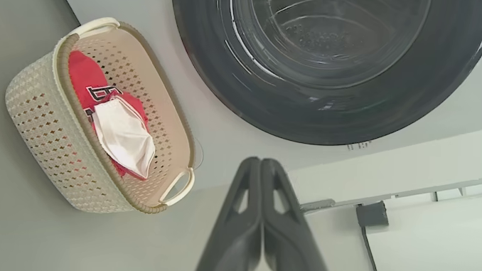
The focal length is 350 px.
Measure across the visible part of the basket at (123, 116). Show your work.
Actual size ≈ 23.7 cm
Endpoints: (41, 166), (170, 89)
Size in pixels = √((170 - 41)² + (166 - 89)²) = 150 px
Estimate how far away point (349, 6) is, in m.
0.536
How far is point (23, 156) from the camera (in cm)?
47.7
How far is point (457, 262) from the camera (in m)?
3.299
